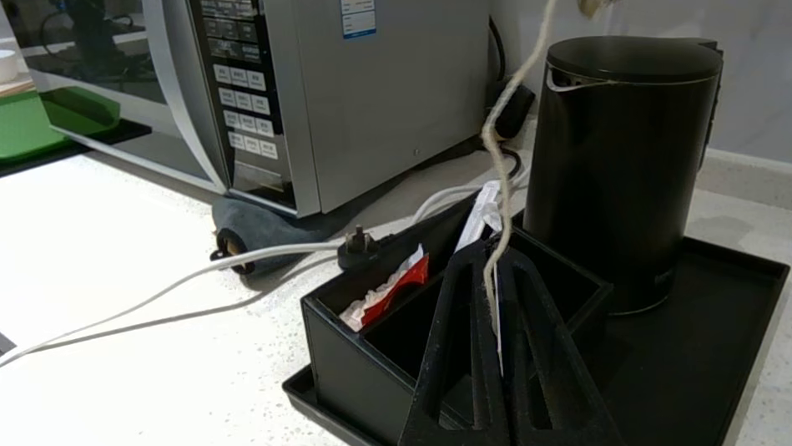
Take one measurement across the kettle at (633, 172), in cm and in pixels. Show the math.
Real size ≈ 11.5 cm
Endpoints: (533, 159), (694, 181)
Size in the image = sqrt((694 - 533)^2 + (181 - 159)^2) = 162 px
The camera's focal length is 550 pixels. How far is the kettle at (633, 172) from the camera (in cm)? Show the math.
Distance = focal length * real size / size in the image = 550 * 11.5 / 162 = 39.0 cm
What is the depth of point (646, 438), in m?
0.326
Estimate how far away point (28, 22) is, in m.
0.616
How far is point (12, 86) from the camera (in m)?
1.009
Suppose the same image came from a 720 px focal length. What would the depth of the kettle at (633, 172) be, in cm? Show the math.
Distance = focal length * real size / size in the image = 720 * 11.5 / 162 = 51.1 cm
